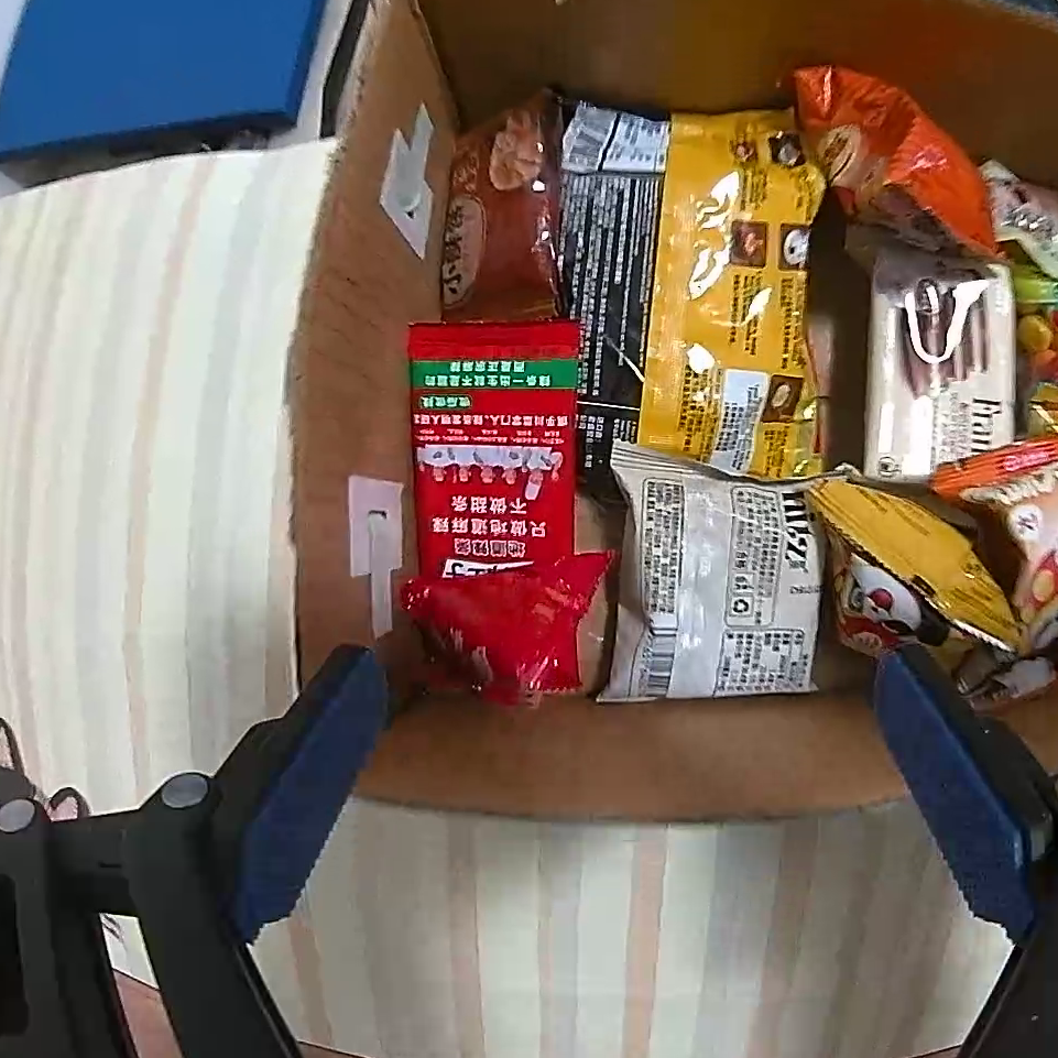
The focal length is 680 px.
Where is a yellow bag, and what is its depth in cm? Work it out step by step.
Location: (728, 286)
Opposite edges: (652, 293), (805, 294)
Apparent span = √((805 - 652)² + (294 - 293)²) = 153 px
Physical span ≈ 5.2 cm
Distance = focal length · physical span / apparent span = 680 · 5.2 / 153 = 23.1 cm
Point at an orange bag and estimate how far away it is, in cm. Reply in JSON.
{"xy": [887, 154], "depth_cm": 19.8}
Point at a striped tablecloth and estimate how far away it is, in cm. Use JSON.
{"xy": [51, 396], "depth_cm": 25.1}
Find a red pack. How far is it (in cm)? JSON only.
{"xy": [491, 462], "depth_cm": 21.9}
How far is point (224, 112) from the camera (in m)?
0.524
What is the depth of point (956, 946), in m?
0.232
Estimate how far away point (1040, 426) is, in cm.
21.4
